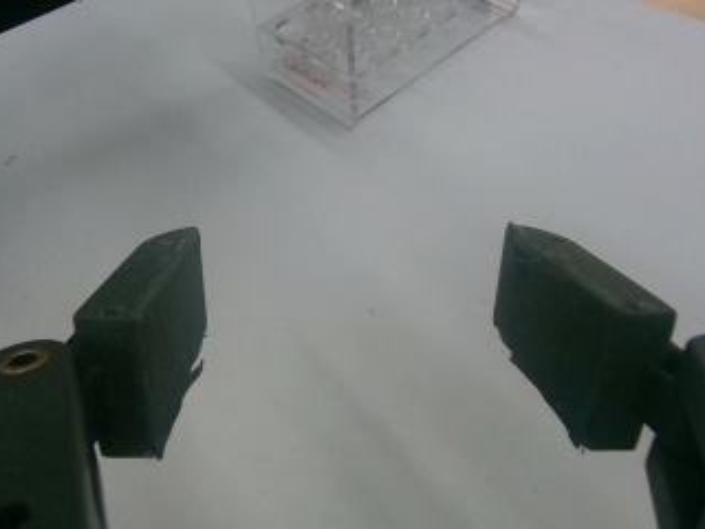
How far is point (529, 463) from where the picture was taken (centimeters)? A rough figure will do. 17 cm
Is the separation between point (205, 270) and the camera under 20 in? yes
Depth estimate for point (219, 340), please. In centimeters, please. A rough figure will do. 20 cm
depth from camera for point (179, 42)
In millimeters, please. 327 mm
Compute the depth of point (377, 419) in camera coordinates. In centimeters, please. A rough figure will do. 18 cm
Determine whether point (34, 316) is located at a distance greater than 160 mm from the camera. yes
